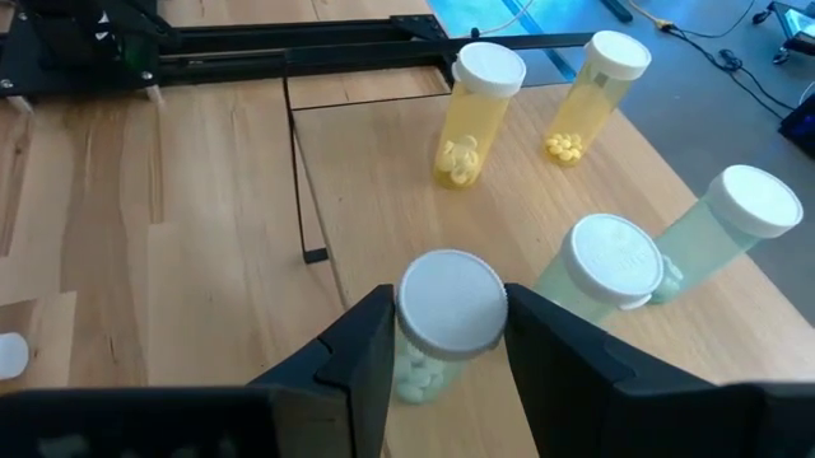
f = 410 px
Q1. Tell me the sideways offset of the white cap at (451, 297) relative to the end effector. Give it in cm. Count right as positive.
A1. -0.2

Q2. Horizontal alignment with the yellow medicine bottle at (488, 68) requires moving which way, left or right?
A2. right

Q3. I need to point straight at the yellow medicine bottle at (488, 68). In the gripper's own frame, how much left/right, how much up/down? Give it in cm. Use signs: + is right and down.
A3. 1.6, -5.8

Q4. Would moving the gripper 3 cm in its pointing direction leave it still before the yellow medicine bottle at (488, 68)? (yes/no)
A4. yes

